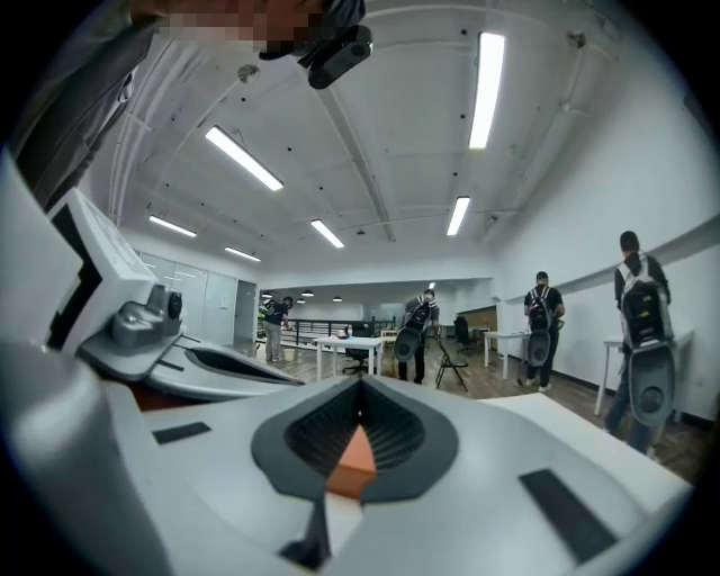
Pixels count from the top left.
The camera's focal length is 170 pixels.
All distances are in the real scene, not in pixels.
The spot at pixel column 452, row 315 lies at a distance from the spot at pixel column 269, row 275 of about 6.9 metres.
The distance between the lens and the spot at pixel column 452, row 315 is 5.5 metres.
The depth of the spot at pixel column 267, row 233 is 4.5 metres.
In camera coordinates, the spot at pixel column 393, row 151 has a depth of 2.1 metres.
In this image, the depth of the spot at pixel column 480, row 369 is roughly 2.8 metres.
